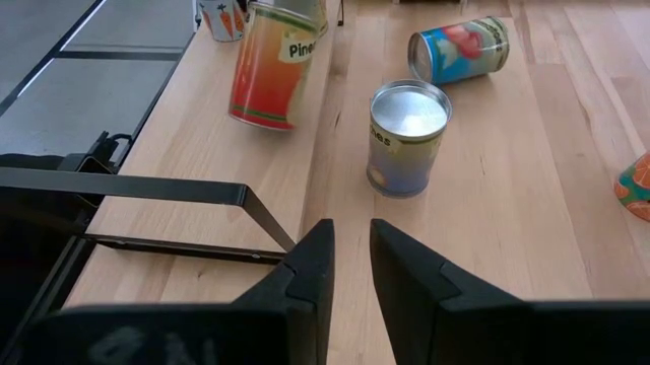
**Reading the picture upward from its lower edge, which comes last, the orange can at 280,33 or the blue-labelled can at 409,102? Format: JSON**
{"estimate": "the orange can"}

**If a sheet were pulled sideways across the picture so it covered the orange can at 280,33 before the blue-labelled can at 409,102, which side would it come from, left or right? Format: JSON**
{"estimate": "left"}

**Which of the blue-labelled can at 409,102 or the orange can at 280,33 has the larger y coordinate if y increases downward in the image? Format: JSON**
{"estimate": "the blue-labelled can"}

